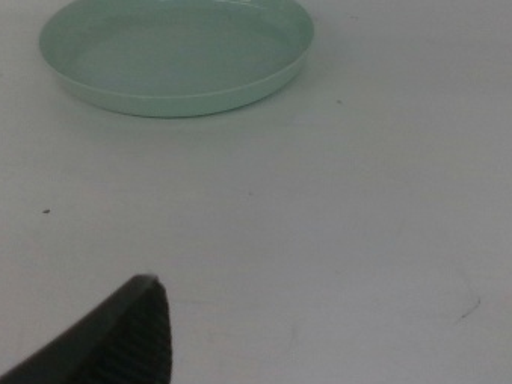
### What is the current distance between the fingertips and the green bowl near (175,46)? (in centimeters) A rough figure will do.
40 cm.

